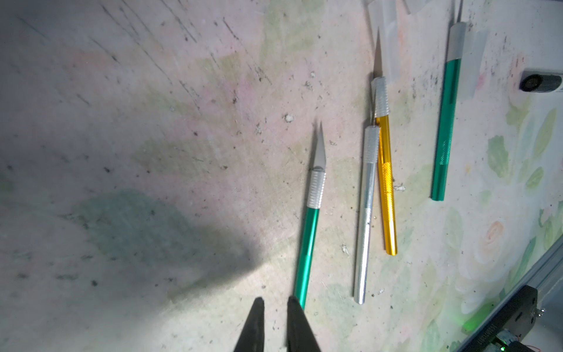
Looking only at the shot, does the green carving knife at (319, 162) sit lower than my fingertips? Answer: no
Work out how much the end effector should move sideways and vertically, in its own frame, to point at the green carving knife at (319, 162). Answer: right by 25 mm and up by 49 mm
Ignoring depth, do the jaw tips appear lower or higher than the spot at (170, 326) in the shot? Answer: higher
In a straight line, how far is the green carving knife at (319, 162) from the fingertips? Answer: roughly 71 mm
